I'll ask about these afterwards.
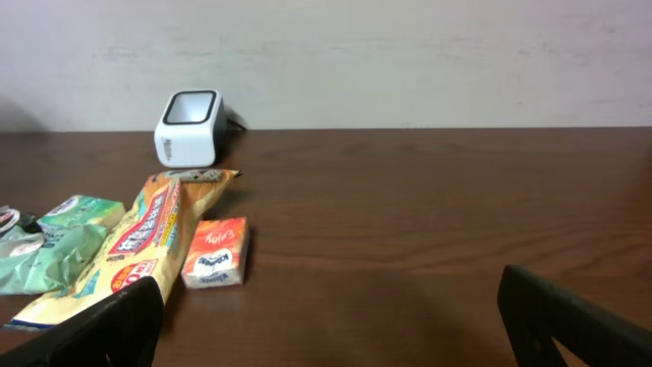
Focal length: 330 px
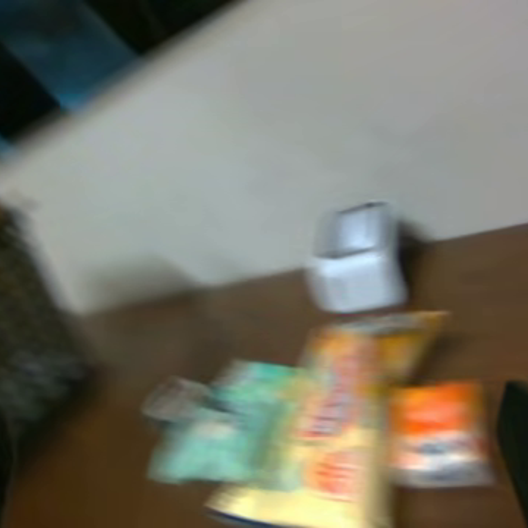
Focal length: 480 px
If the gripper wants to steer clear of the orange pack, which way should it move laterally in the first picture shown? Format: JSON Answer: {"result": "right"}
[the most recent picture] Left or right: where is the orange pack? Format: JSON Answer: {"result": "right"}
